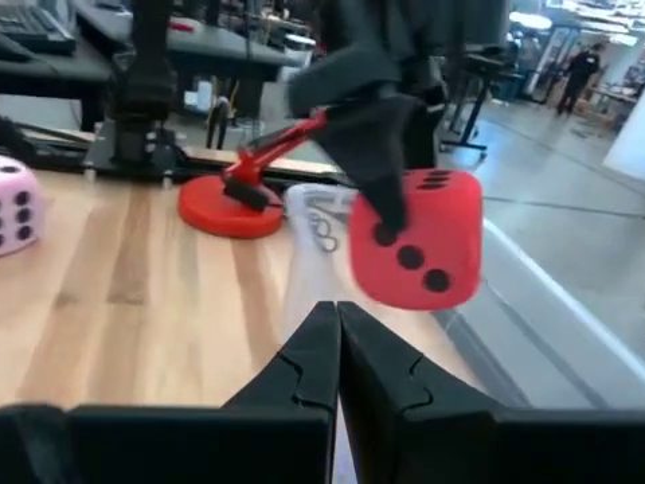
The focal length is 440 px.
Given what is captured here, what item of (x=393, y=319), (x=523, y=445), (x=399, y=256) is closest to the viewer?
(x=523, y=445)

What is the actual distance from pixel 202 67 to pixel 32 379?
87.8 cm

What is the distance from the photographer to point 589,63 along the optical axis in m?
5.538

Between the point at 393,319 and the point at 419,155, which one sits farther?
the point at 393,319

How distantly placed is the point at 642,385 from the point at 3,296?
0.478m

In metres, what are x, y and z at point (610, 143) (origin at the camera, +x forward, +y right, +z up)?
(5.693, 3.599, 1.236)

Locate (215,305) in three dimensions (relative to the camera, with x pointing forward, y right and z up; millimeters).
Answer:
(441, -109, -65)

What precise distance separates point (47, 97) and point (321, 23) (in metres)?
0.796

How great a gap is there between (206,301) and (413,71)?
29.2cm

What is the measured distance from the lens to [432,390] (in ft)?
0.210

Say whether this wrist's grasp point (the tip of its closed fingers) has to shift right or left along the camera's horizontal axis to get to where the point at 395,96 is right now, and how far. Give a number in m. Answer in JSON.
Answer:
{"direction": "right", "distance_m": 0.034}

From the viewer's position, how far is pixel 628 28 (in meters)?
5.285

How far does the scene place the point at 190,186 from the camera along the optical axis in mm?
606

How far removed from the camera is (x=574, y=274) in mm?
2782

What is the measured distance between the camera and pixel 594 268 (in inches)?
116.36

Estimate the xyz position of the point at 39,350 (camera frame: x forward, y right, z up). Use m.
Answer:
(0.339, -0.229, -0.087)

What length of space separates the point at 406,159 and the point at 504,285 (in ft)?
0.415

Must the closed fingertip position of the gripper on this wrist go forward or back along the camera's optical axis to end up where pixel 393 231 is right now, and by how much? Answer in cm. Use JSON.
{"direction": "forward", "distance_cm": 16.1}

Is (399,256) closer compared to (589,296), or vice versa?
(399,256)

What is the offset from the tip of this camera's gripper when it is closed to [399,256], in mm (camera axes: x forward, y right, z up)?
(168, 44, 10)

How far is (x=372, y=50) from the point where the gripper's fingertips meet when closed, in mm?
153

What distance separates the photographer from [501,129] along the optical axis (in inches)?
221.20

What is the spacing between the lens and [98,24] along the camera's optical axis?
96.1 centimetres

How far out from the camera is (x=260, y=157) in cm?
57.9

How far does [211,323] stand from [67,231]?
0.216 meters

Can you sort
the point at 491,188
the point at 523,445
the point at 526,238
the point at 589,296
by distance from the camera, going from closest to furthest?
1. the point at 523,445
2. the point at 589,296
3. the point at 526,238
4. the point at 491,188

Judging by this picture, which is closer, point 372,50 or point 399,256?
point 372,50
